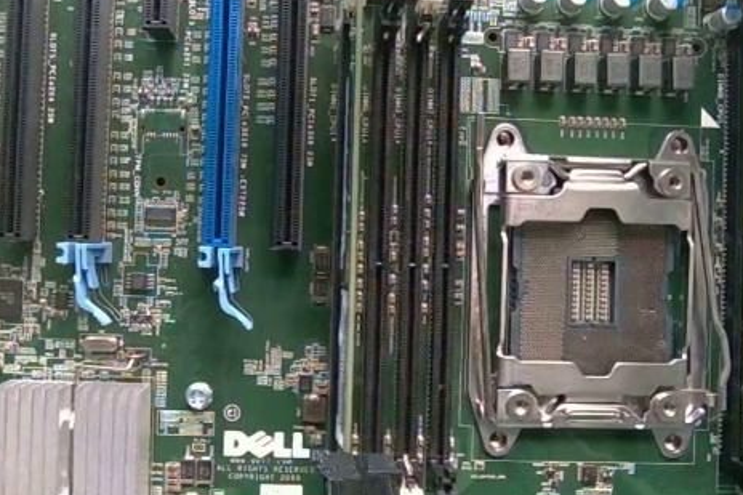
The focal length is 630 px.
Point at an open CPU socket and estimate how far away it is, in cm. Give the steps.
Position in the image: (594, 281)
Edge pixels: (598, 159), (598, 428)
Size in the image = 428 - 159 = 269 px
Physical size: about 8.4 cm
Distance from the camera = focal length * physical size / size in the image = 630 * 8.4 / 269 = 19.7 cm
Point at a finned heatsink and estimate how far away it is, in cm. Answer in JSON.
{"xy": [71, 447], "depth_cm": 18.7}
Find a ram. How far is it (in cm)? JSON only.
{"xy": [345, 213], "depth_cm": 19.3}
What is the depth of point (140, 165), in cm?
19.7
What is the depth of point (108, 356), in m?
0.195
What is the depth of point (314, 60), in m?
0.198
